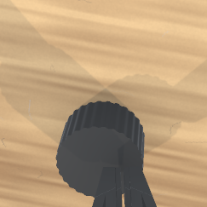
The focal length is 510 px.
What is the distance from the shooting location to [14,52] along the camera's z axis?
177 mm

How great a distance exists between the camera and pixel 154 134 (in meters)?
0.187

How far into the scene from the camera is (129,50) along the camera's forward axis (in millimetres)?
172

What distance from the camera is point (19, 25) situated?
0.563ft

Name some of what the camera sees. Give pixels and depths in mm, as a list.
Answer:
- cap (99,145): 171 mm
